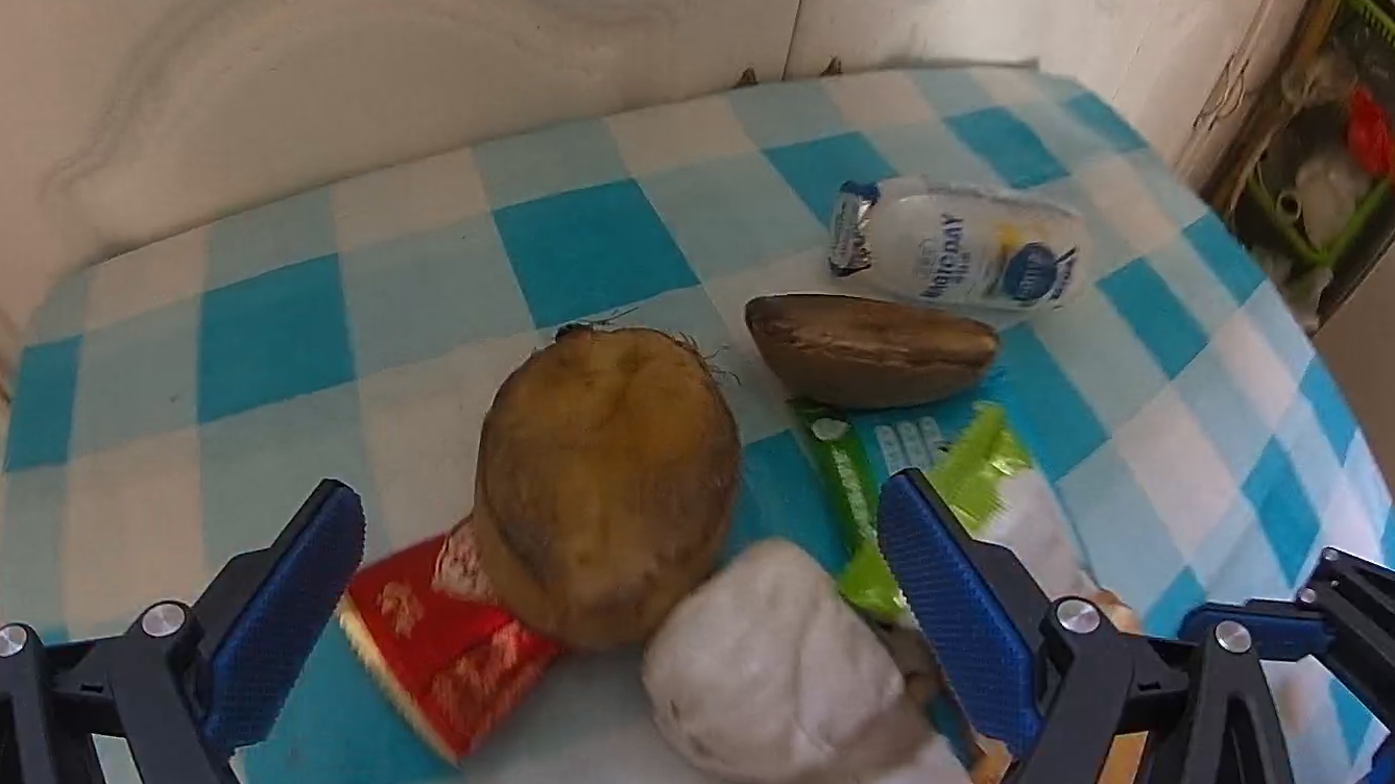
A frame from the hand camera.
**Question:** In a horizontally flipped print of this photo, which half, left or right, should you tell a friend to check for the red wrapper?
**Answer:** right

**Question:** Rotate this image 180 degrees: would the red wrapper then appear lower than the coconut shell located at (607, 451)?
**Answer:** no

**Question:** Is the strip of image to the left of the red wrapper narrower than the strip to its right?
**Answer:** yes

